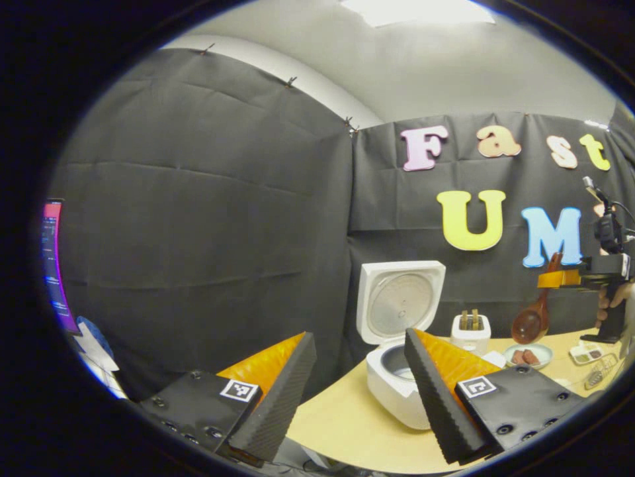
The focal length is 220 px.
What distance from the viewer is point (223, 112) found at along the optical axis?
0.66m

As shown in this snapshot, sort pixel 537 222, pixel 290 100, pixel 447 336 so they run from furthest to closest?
pixel 290 100, pixel 447 336, pixel 537 222

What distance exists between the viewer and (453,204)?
86.9 centimetres

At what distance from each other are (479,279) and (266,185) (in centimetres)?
108.2

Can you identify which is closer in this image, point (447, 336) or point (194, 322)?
point (194, 322)

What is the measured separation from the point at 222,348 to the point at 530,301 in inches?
52.96

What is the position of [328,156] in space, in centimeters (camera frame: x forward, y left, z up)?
(120.1, -4.9, 56.9)

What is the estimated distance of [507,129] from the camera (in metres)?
0.66

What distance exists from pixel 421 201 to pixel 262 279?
895 mm

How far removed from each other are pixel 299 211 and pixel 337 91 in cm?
295.8

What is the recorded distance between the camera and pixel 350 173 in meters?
1.35

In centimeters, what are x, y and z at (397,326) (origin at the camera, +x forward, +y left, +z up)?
(52.7, -22.1, -28.9)

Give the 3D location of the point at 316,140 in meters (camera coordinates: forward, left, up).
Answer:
(1.124, 0.029, 0.653)

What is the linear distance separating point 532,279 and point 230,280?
1.29 metres

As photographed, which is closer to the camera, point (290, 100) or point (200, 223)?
point (200, 223)

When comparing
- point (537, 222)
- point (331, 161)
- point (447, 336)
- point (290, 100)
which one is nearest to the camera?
point (537, 222)

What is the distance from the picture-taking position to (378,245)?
1.13 metres

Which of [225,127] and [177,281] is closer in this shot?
[177,281]

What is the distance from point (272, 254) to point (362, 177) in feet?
2.70

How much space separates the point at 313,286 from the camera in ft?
3.45

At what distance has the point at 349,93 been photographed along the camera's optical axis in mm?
2821

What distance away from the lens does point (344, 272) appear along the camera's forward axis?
3.991 ft

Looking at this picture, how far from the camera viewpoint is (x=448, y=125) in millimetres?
937
